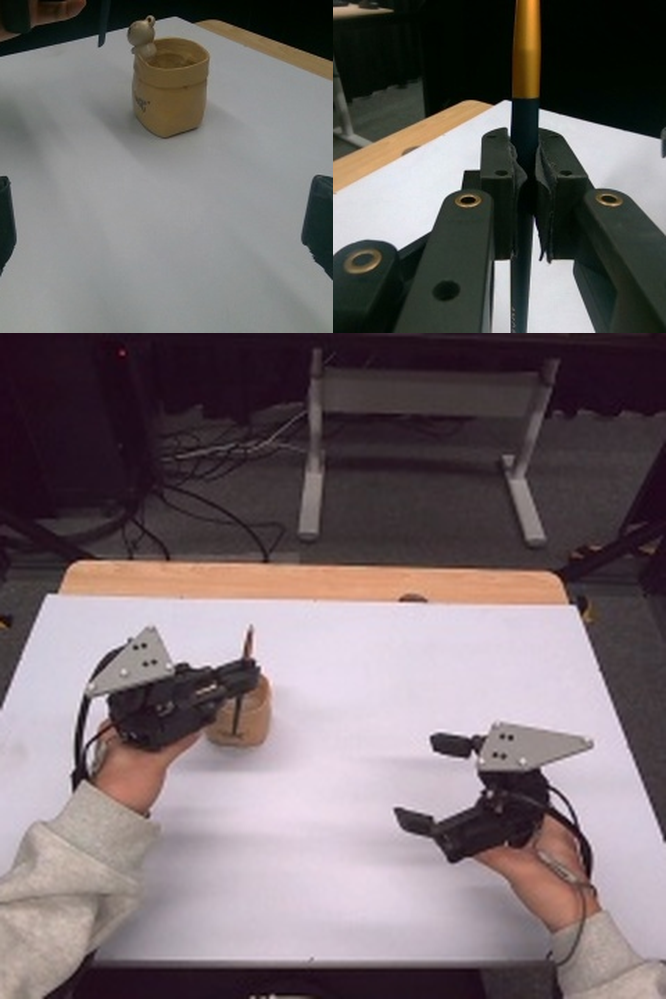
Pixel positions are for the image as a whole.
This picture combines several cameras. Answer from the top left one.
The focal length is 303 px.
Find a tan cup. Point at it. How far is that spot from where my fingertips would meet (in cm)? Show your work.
Where the fingertips would meet: at (154, 184), depth ≈ 11.2 cm
Tan cup: at (169, 85), depth ≈ 27.5 cm
Ahead = object depth - fingertip depth = 27.5 - 11.2 = 16.3 cm
Right of the fingertips ≈ 2.8 cm
Down from the fingertips ≈ -8.0 cm
Straight-line distance = sqrt(ahead^2 + right^2 + down^2) = sqrt(16.3^2 + 2.8^2 + (-8.0)^2) = 18.4 cm
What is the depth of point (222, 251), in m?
0.216
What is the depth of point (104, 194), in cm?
26.2
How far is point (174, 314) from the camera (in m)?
0.186
